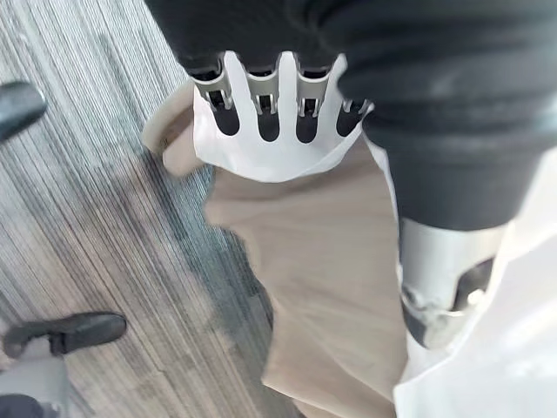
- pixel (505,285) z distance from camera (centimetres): 14.0
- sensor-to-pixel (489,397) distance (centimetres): 15.2
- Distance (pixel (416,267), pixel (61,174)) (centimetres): 58.8
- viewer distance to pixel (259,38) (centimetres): 7.3
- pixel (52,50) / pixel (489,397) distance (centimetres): 70.1
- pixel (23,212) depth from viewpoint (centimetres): 43.8
